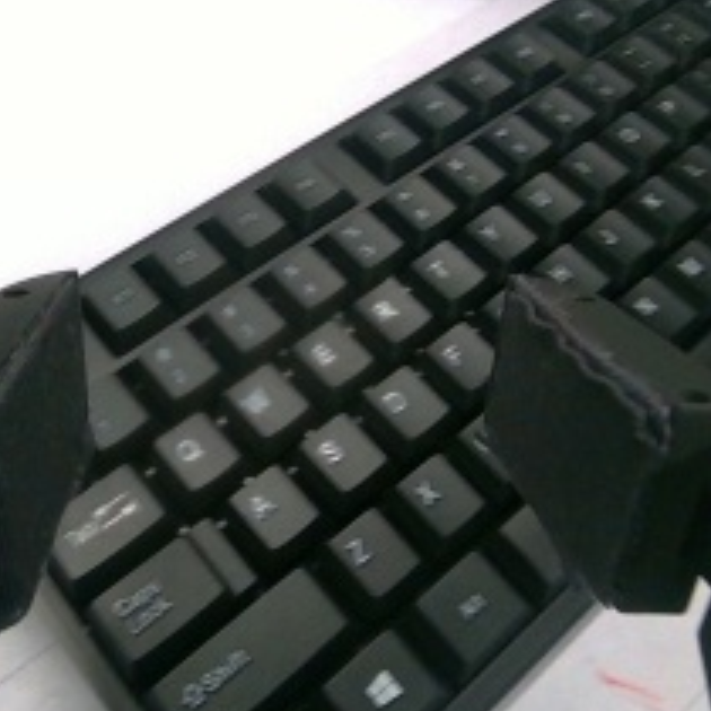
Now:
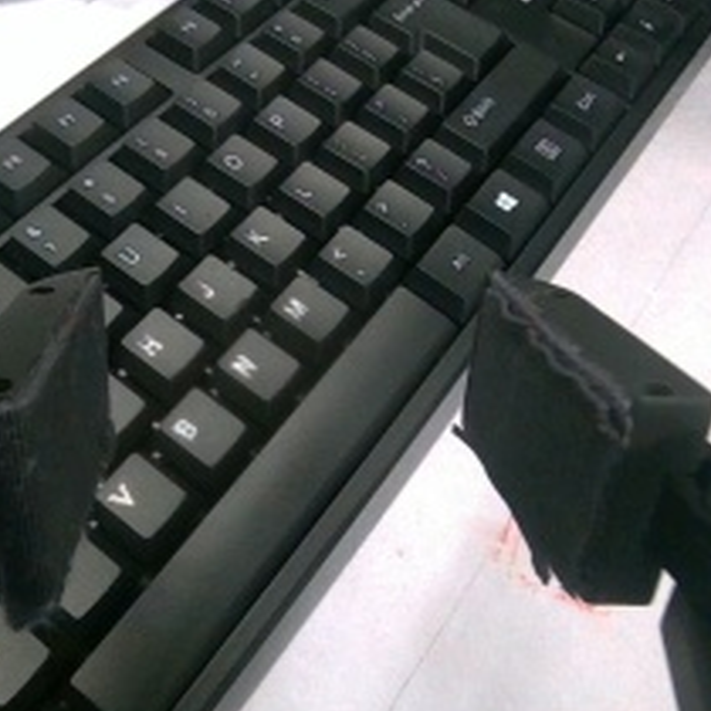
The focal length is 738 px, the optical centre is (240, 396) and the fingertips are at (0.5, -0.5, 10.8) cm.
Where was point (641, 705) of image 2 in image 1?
out of view
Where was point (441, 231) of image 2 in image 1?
out of view
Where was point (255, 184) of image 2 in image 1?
[648, 157]
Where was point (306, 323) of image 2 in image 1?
[698, 279]
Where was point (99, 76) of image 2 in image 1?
[505, 46]
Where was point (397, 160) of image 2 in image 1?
out of view
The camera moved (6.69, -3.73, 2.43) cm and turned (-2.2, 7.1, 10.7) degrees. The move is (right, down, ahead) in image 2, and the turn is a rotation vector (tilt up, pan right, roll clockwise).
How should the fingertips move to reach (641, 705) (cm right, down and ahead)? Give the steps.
In image 1: out of view, so can't triangulate
Depth by eye ≈ 14.9 cm
Right of the camera = (x - centre x) × depth / focal length = (641 - 240) × 14.9 / 738 = 8.1 cm
Down from the camera = (y - centre y) × depth / focal length = (705 - 396) × 14.9 / 738 = 6.2 cm
Offset = (right, down, depth) - fingertips = (8.1, 6.2, 14.9) - (0.5, -0.5, 10.8) = (7.6, 6.7, 4.1) cm
Between the fingers? no
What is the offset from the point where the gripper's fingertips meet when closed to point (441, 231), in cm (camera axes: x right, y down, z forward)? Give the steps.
In image 1: out of view, so can't triangulate
Depth by eye ≈ 18.4 cm
Right of the camera = (x - centre x) × depth / focal length = (441 - 240) × 18.4 / 738 = 5.0 cm
Down from the camera = (y - centre y) × depth / focal length = (231 - 396) × 18.4 / 738 = -4.1 cm
Offset = (right, down, depth) - fingertips = (5.0, -4.1, 18.4) - (0.5, -0.5, 10.8) = (4.5, -3.6, 7.6) cm
Between the fingers? no
